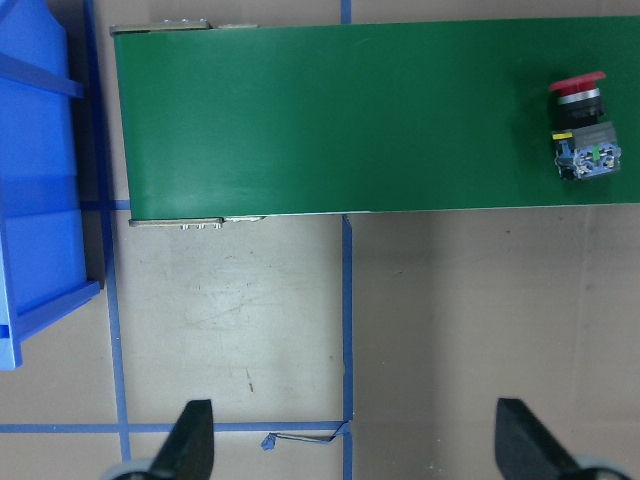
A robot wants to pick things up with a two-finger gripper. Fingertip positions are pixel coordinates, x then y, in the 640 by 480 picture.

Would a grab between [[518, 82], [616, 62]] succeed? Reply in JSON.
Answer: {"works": false, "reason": "slips"}

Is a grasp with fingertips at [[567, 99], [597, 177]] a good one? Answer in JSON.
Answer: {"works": false, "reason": "finger_hits_object"}

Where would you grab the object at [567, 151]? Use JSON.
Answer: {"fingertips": [[540, 137], [617, 122]]}

